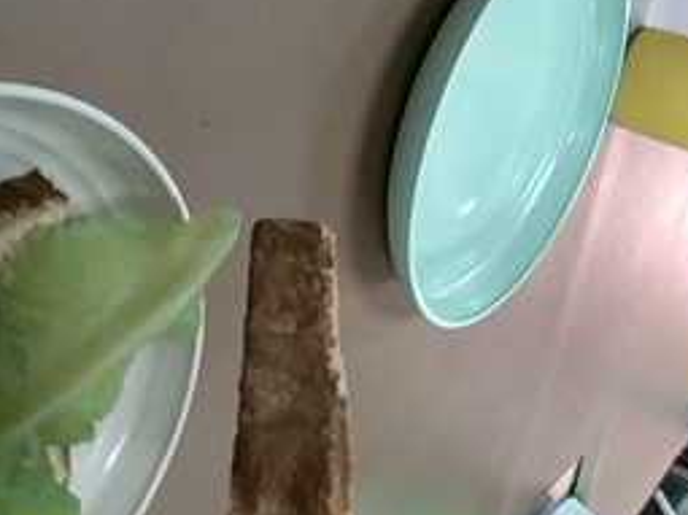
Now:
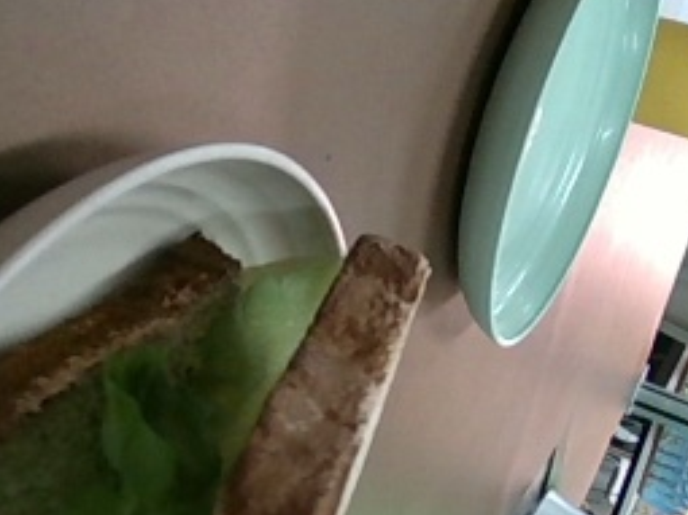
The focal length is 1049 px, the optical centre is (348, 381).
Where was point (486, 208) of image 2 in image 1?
[404, 189]
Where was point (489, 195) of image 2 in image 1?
[406, 176]
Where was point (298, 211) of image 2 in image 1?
[126, 154]
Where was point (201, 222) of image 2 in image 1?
[36, 159]
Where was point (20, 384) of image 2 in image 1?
out of view
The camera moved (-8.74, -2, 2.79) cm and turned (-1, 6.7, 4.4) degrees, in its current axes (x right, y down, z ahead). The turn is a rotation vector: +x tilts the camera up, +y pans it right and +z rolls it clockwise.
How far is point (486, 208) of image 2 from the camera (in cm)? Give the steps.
In image 1: (404, 189)
Lens distortion: small
Corrected for the turn = (404, 189) rotated by (1, -6.7, -4.4) degrees = (266, 171)
Shift in x = 266 - 486 = -220 px
Pixels from centre = 266 - 348 = -82 px
Depth = (focal length * move right - pixels from centre * move ahead) / shift = (1049 * (-8.74) - (-82) * 2.79) / (-220) = (-9168.26 - (-228.78)) / (-220) = -8939.48 / (-220) = 40.6 cm
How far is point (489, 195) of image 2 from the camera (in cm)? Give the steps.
In image 1: (406, 176)
Lens distortion: small
Corrected for the turn = (406, 176) rotated by (1, -6.7, -4.4) degrees = (267, 158)
Shift in x = 267 - 489 = -222 px
Pixels from centre = 267 - 348 = -81 px
Depth = (focal length * move right - pixels from centre * move ahead) / shift = (1049 * (-8.74) - (-81) * 2.79) / (-222) = (-9168.26 - (-225.99)) / (-222) = -8942.27 / (-222) = 40.3 cm
